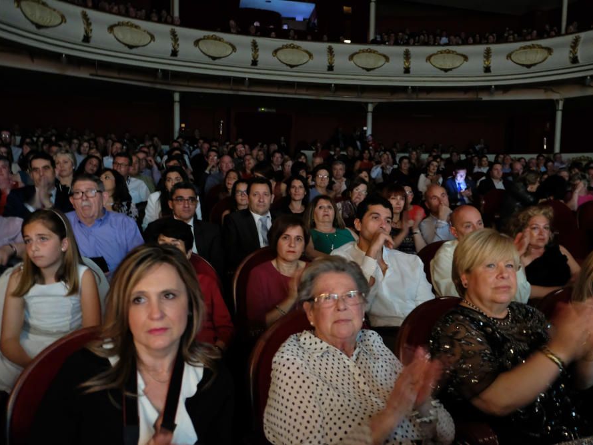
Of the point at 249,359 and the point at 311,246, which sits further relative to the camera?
the point at 311,246

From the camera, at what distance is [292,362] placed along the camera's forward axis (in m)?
1.45

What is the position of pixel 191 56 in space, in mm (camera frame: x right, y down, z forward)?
(-2444, -3852, 12143)

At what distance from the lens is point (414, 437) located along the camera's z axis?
1465 millimetres

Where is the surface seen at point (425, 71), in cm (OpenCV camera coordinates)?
(334, -393, 1355)

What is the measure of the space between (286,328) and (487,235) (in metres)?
0.77

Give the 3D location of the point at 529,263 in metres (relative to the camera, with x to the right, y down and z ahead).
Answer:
(1.37, 0.24, 3.06)

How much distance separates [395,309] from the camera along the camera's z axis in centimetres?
265

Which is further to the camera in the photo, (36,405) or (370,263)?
(370,263)

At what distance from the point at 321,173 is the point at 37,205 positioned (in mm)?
2584

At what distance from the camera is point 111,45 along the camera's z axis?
10848 mm

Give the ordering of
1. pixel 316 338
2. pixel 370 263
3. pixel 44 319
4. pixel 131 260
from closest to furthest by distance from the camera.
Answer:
pixel 131 260 → pixel 316 338 → pixel 44 319 → pixel 370 263

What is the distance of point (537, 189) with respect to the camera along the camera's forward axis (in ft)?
19.7

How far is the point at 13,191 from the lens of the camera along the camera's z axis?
3.54 meters

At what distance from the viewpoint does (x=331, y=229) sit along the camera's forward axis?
12.2 ft

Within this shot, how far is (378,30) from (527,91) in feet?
17.3

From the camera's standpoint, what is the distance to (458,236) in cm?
309

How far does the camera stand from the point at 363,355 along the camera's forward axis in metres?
1.59

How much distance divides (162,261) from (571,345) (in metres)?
1.09

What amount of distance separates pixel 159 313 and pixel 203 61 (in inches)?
466

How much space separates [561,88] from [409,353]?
45.6 feet

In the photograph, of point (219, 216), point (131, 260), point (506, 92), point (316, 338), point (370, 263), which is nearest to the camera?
point (131, 260)

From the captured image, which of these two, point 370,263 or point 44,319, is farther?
point 370,263
